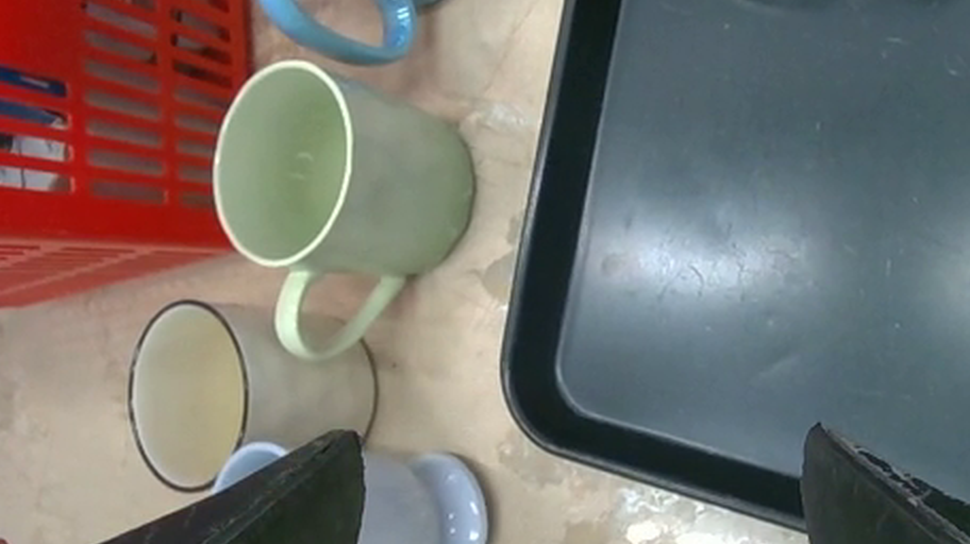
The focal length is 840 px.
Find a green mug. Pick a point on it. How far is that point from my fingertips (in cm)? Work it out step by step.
Where the fingertips would meet: pixel (578, 449), depth ≈ 14.9 cm
Green mug: pixel (303, 209), depth ≈ 40.7 cm
Forward = object depth − fingertip depth = 40.7 − 14.9 = 25.8 cm
Right of the fingertips ≈ -13.7 cm
Down from the fingertips ≈ -8.6 cm
Straight-line distance = √(forward² + right² + down²) = √(25.8² + (-13.7)² + (-8.6)²) = 30.5 cm
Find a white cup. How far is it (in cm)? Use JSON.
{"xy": [218, 387], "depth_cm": 43.1}
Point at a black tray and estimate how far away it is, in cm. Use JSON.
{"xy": [883, 202], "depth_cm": 31.4}
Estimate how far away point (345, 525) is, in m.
0.139
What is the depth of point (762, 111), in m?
0.339
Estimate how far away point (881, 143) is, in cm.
31.5
